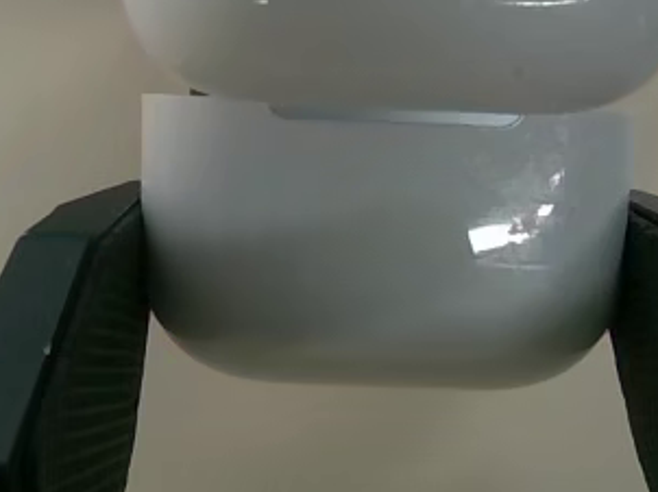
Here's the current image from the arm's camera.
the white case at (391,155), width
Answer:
approx. 2.7 cm
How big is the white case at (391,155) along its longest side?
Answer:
approx. 4.8 cm
